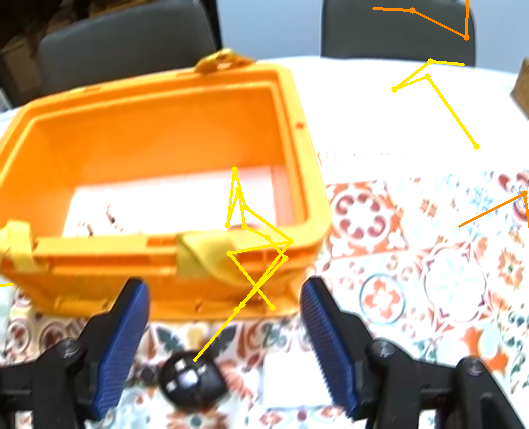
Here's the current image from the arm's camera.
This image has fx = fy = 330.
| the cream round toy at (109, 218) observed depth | 30.4 centimeters |
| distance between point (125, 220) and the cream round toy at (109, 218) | 1.8 centimeters |
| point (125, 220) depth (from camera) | 30.7 centimeters |
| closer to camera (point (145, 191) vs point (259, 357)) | point (259, 357) |
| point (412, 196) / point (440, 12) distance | 45.7 centimeters |
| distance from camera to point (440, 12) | 51.2 centimeters |
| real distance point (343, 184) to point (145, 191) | 23.9 centimeters |
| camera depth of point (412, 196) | 37.6 centimeters |
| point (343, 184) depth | 38.8 centimeters |
